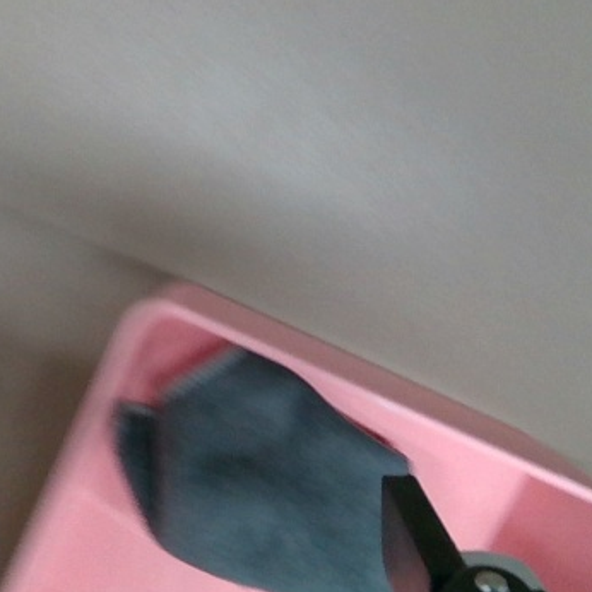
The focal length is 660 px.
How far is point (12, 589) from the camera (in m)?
0.265
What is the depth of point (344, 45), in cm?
33.1
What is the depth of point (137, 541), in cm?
35.1
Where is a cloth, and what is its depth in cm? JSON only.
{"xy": [254, 481], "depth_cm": 31.9}
